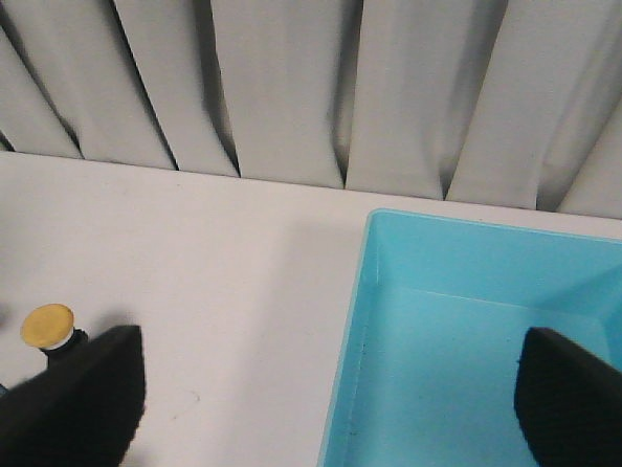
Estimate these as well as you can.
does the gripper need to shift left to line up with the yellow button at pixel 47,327 Yes
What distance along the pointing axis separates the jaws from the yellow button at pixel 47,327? Looks like 248 millimeters.
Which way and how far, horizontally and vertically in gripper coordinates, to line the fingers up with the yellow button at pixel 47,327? Move the gripper 218 millimeters left and 128 millimeters down.
